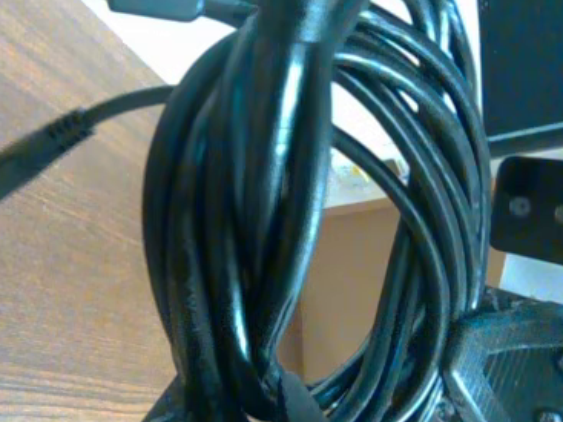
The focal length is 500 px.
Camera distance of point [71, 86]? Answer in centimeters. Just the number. 48.9
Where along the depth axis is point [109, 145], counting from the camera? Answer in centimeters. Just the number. 53.4
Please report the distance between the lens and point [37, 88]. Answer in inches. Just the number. 17.6
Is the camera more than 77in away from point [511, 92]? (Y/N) N
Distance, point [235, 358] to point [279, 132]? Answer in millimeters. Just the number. 43
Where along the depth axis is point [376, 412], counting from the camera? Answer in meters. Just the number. 0.135
